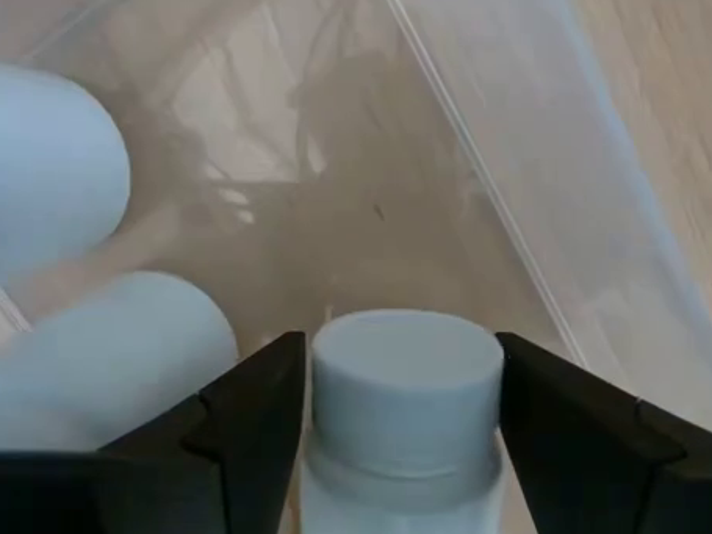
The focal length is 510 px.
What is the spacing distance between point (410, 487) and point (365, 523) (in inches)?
0.40

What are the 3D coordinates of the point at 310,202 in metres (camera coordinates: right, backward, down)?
(-0.010, -0.115, -0.015)

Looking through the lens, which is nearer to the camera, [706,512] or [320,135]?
[706,512]

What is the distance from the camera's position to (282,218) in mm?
117

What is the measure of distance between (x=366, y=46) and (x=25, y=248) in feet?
0.25

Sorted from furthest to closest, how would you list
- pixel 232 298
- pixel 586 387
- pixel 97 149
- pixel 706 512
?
pixel 232 298 → pixel 97 149 → pixel 586 387 → pixel 706 512

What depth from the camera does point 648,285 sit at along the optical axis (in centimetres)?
11.7

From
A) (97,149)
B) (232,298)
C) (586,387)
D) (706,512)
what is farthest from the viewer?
(232,298)

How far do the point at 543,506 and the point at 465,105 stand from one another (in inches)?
3.07

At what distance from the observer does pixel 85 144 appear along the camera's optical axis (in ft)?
0.32

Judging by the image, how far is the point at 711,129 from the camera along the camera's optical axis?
108 mm

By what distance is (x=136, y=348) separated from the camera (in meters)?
0.09

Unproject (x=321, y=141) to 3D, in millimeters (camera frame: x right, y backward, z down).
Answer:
(-8, -112, -28)

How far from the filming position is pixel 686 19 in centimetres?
10.3

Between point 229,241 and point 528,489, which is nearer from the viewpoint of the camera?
point 528,489

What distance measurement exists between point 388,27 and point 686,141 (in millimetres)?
67

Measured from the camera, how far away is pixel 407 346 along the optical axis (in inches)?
3.67

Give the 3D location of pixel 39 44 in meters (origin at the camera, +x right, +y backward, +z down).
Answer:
(-0.070, -0.109, -0.049)

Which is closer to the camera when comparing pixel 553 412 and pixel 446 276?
pixel 553 412

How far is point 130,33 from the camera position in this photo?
107 mm

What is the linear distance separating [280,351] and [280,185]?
4.0 cm

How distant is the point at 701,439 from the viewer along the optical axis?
0.06 m

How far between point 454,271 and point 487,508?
0.05 m
